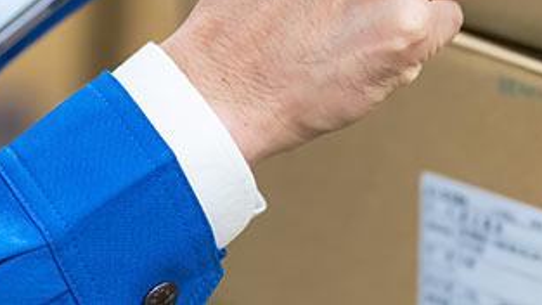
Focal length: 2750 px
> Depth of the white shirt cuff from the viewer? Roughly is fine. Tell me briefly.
Estimated at 101 cm.
